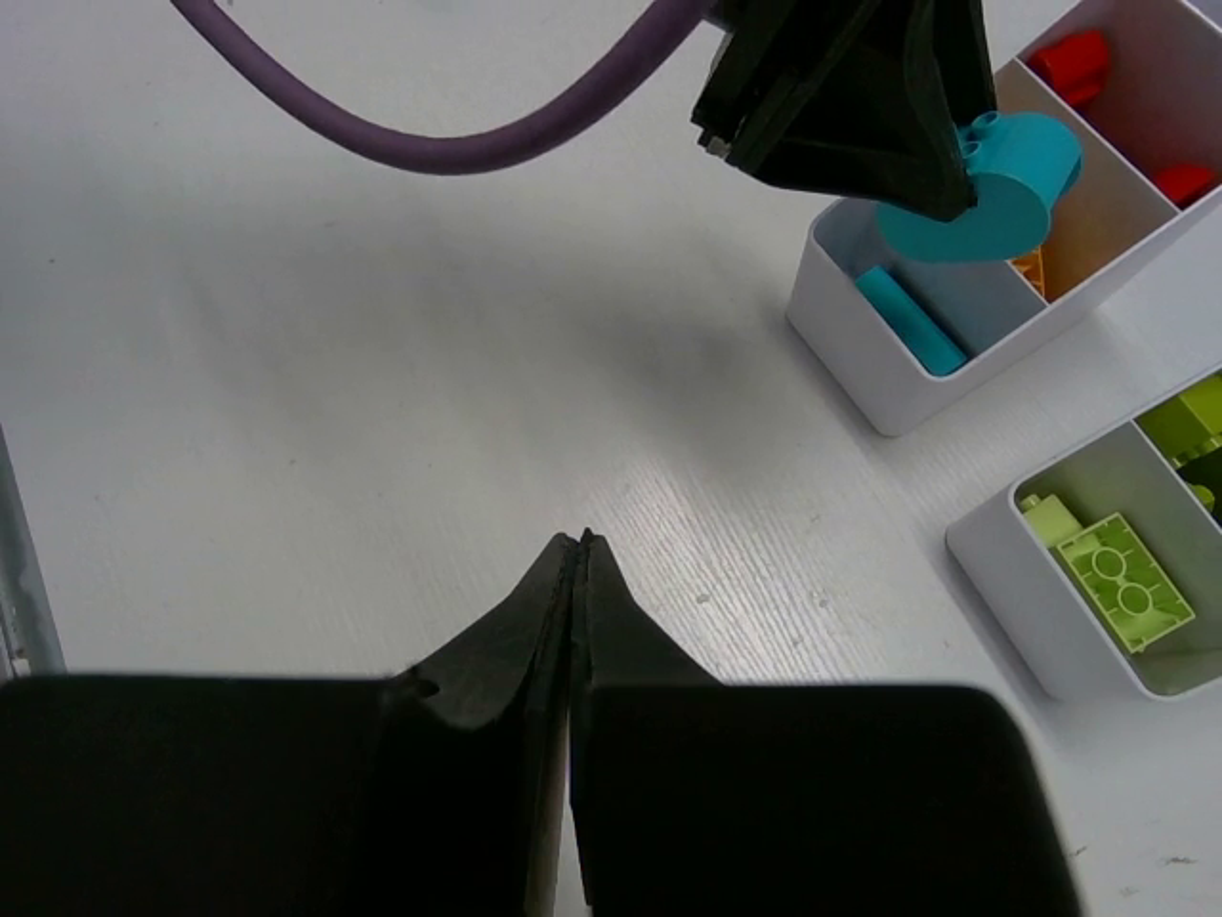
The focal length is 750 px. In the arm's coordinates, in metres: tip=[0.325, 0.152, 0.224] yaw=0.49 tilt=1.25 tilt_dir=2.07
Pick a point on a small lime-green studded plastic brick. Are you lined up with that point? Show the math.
Small lime-green studded plastic brick: pixel (1186, 425)
Spot straight below the gripper: (605, 667)
Error right in the picture ~ 0.220 m
Error up in the picture ~ 0.079 m
Picture right, in the arm's axes = (cos(yaw), sin(yaw)) = (cos(0.49), sin(0.49)) = (0.882, 0.471)
Picture up, in the arm's axes = (-sin(yaw), cos(yaw)) = (-0.471, 0.882)
Move = error right * picture right + error up * picture up = 0.220 * (0.882, 0.471) + 0.079 * (-0.471, 0.882) = (0.157, 0.173) m
New position = tip + move = (0.325, 0.152) + (0.157, 0.173) = (0.482, 0.325) m
Distance to move = sqrt(0.157**2 + 0.173**2) = 0.234 m
Lined up (within 0.02 m)? 0.234 >= 0.02, so no
